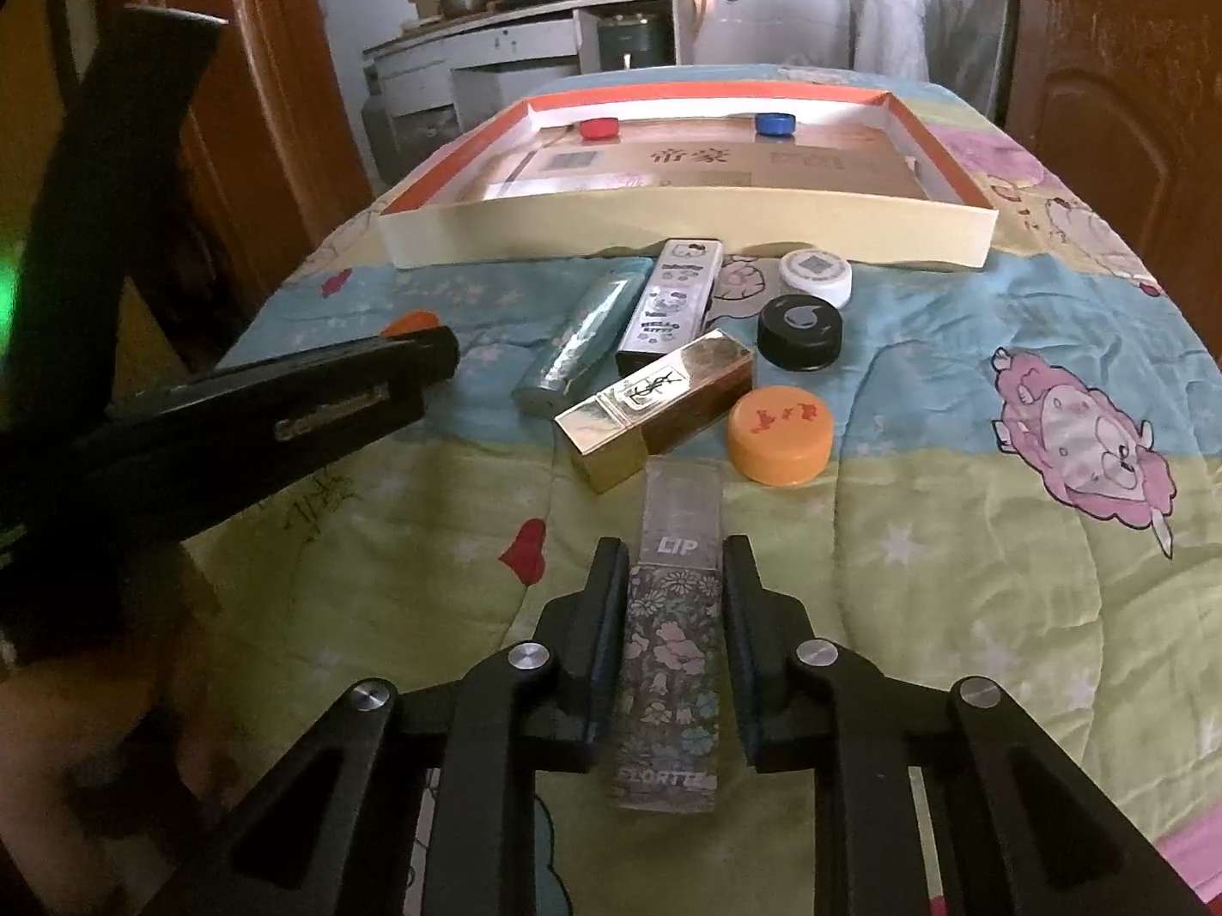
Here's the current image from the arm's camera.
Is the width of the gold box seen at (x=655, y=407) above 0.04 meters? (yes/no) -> no
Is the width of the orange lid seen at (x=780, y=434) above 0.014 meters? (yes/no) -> yes
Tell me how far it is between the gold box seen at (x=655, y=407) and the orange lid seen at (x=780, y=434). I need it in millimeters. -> 35 millimeters
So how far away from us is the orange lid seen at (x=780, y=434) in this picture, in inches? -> 5.5 inches
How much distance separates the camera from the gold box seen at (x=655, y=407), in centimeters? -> 14.5 centimeters
